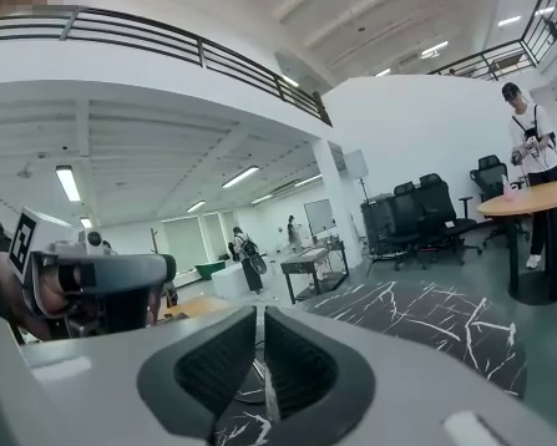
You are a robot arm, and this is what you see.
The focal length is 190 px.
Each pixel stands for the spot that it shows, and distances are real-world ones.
> What distance is there between point column 368, row 237 and point column 242, row 49?
4.18 m
> depth from camera for point column 325, row 160
3.32 m
> Find the depth of point column 368, row 237.
3.11 m
> Roughly how far is point column 229, row 153 from point column 398, row 135 in the actual scene?
3.34 m
> the depth at point column 398, row 135?
3.19 m
